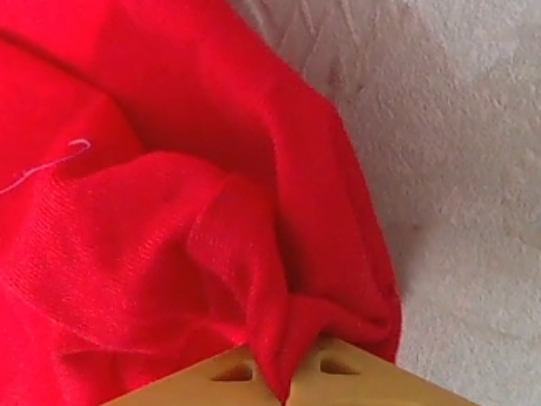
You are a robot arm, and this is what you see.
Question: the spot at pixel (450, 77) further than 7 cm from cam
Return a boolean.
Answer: true

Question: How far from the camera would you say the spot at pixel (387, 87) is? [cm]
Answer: Depth: 10.1 cm.

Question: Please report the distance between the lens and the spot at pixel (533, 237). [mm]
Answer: That's 99 mm.

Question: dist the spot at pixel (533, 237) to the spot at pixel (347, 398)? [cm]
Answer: Around 4.3 cm, point to point.

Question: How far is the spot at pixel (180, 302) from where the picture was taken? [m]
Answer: Roughly 0.113 m from the viewpoint.

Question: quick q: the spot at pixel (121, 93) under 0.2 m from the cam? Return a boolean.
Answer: true

